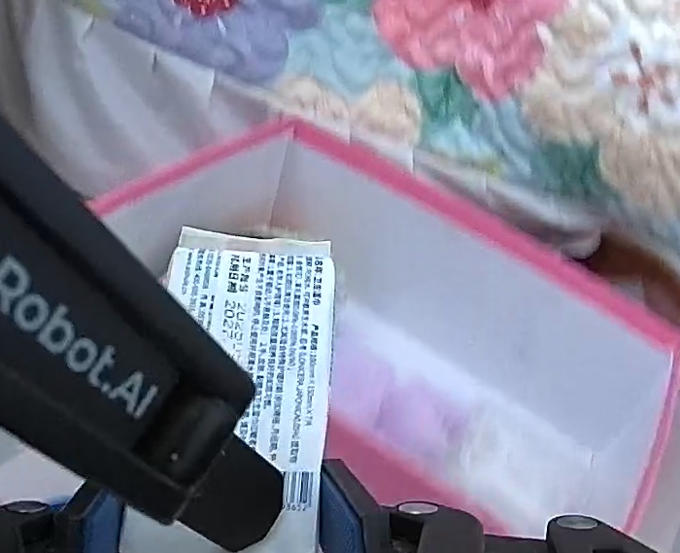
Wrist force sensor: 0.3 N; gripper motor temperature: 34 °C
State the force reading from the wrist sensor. 0.3 N
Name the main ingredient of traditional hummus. Chickpeas
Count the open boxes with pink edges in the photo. One
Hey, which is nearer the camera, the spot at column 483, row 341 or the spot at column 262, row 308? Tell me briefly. the spot at column 262, row 308
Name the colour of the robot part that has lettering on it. Black
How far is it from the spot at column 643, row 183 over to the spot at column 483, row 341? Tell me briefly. Roughly 144 millimeters in a straight line.
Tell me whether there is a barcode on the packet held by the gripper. Yes, there is a barcode near the bottom of the packet.
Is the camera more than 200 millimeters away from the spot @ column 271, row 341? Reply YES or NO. NO
